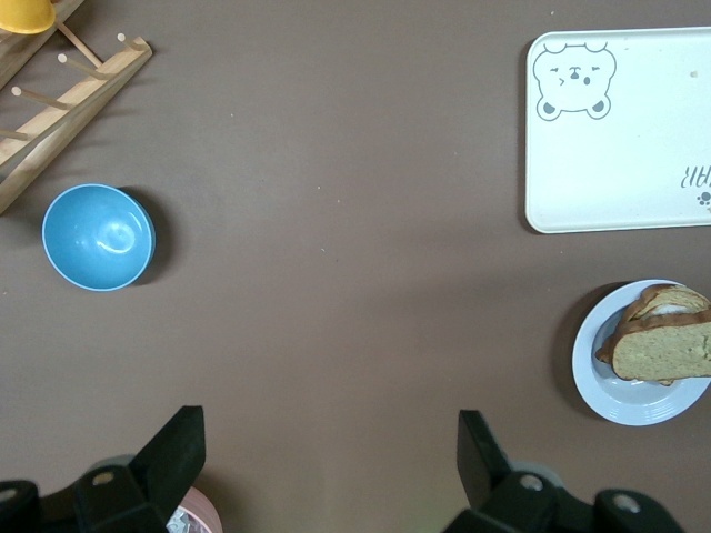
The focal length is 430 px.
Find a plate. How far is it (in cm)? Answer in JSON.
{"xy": [633, 402], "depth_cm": 63.6}
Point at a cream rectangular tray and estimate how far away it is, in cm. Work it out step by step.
Location: (618, 100)
Opposite edges: (618, 31), (618, 229)
Span in the image = 229 − 31 = 198 px
True span ≈ 26.7 cm
Distance from the camera = focal length × true span / span in the image = 430 × 26.7 / 198 = 58.0 cm
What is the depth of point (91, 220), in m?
0.561
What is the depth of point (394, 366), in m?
0.635
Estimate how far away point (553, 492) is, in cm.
10.3
